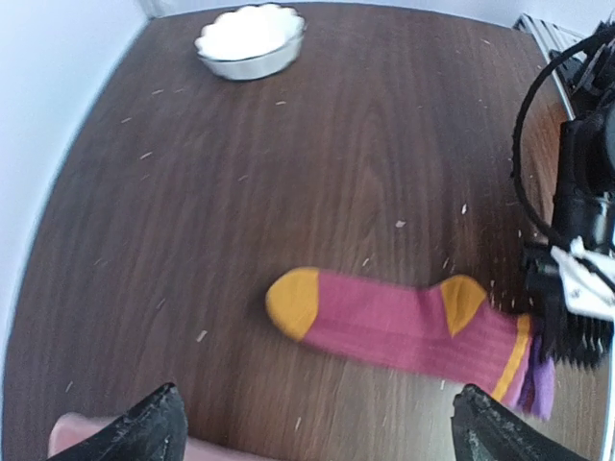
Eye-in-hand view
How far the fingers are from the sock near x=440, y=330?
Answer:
Around 19.2 cm.
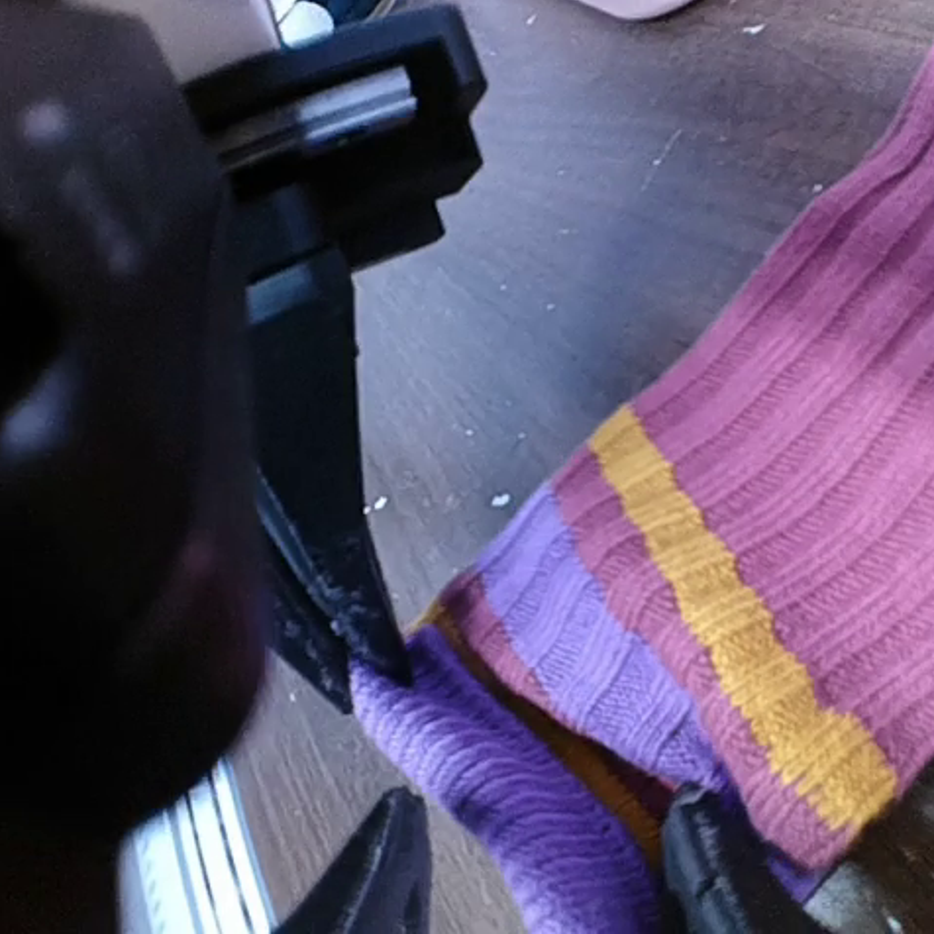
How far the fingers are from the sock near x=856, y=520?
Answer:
Around 6.3 cm.
